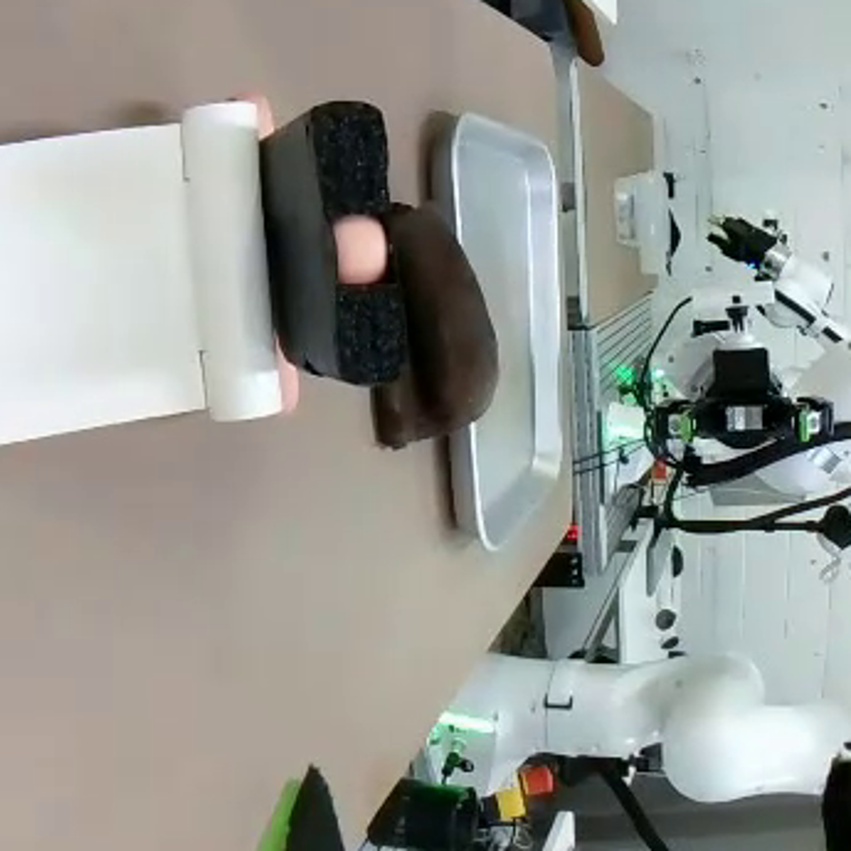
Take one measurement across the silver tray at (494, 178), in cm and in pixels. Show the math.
Real size ≈ 36.5 cm
Edge pixels: (490, 123), (517, 531)
Size in the image = √((517 - 490)² + (531 - 123)²) = 409 px
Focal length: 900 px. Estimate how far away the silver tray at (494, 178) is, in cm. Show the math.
Depth = focal length · real size / size in the image = 900 · 36.5 / 409 = 80.3 cm
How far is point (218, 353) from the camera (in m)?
0.29
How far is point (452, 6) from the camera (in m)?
0.68
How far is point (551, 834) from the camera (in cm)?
131.9
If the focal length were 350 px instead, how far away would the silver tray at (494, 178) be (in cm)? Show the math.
Depth = focal length · real size / size in the image = 350 · 36.5 / 409 = 31.2 cm
